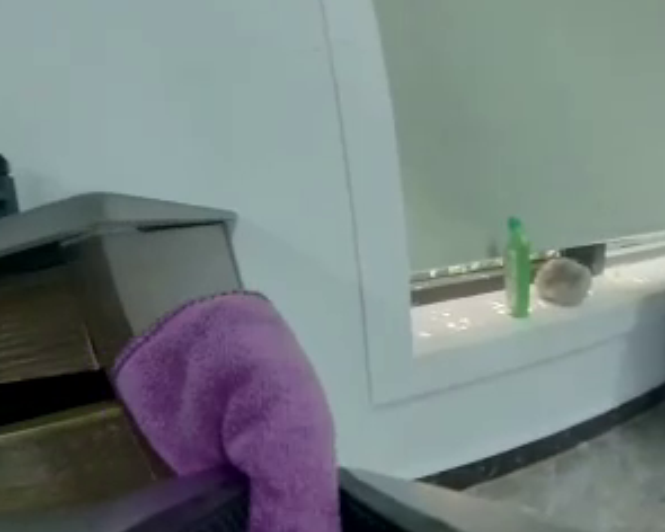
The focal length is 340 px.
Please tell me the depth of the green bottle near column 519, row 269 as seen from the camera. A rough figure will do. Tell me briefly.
That's 78 cm.

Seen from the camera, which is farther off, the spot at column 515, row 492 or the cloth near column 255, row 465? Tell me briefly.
Probably the spot at column 515, row 492.

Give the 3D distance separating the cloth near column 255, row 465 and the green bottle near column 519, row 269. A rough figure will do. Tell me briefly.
Around 85 cm, point to point.

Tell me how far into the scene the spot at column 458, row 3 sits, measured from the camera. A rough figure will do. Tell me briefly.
The spot at column 458, row 3 sits about 74 cm away.

